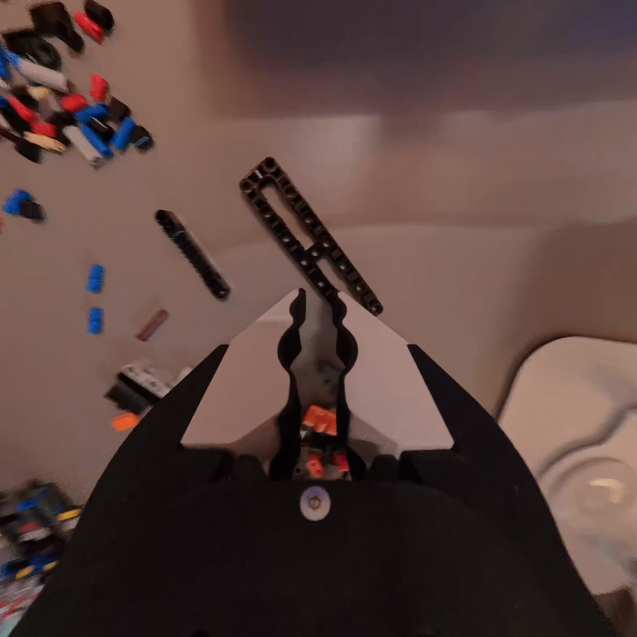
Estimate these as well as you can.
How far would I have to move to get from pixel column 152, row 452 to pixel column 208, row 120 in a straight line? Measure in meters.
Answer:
0.154 meters
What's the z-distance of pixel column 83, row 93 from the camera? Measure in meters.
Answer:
0.133 meters
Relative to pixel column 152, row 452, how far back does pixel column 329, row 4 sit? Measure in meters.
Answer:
0.063 meters
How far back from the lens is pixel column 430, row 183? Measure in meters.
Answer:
0.147 meters
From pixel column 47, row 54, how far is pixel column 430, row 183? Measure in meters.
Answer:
0.196 meters
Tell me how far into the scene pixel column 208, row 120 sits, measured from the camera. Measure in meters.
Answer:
0.137 meters
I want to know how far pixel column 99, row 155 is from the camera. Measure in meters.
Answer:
0.137 meters
